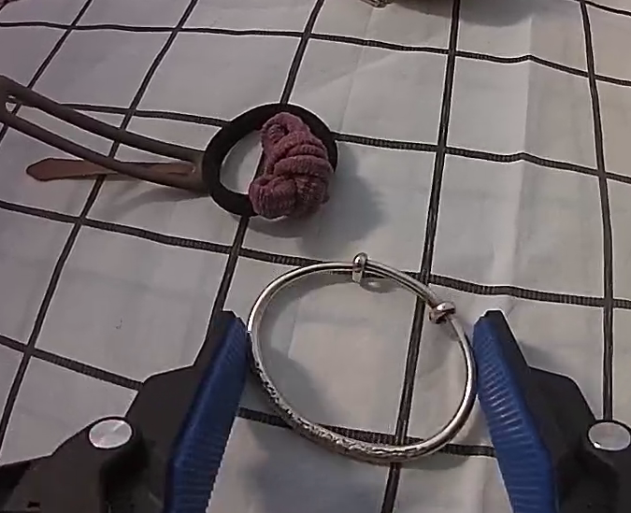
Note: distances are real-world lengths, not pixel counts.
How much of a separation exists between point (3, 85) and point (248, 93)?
74mm

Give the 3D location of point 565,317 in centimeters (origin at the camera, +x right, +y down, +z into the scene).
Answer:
(6.0, 1.6, 12.9)

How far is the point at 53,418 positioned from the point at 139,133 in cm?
8.7

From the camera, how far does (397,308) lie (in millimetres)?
135

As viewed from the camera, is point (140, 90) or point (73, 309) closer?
point (73, 309)

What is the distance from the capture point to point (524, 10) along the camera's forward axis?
17.8cm

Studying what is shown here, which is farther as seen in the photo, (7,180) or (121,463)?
(7,180)

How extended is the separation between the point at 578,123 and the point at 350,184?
0.234 feet

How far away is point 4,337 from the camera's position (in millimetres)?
138

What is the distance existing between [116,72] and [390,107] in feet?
0.306

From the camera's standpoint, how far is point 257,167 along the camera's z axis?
156 mm

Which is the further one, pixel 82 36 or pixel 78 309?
pixel 82 36

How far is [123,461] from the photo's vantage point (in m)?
0.076

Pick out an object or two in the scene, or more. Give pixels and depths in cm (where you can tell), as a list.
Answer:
- silver bangle [360, 365]
- hair tie [271, 169]
- checked cloth [594, 136]: 15.2 cm

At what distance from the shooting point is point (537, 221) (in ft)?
0.463

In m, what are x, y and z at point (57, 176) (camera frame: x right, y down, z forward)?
(-0.079, -0.022, 0.161)

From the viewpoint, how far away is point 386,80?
16.7 cm

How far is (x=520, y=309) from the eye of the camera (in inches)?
5.16
